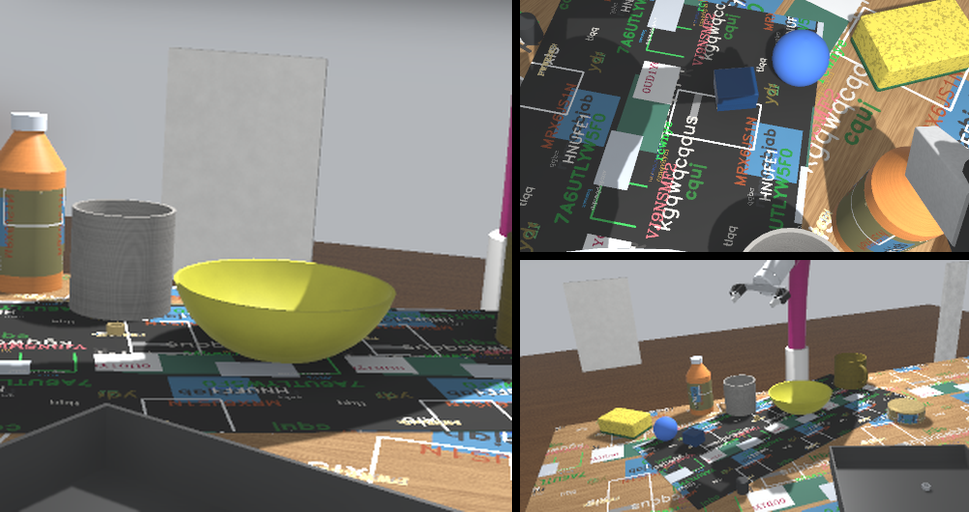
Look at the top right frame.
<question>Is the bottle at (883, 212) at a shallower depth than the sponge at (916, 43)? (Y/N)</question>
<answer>Y</answer>
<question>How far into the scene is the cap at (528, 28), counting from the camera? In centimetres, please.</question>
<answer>~43.2 cm</answer>
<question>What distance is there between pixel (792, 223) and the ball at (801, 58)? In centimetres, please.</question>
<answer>~15.1 cm</answer>
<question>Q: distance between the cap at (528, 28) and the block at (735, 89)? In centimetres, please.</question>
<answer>~21.6 cm</answer>
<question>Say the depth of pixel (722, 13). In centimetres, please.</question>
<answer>~49.1 cm</answer>
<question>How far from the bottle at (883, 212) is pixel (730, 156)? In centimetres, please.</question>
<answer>~16.3 cm</answer>
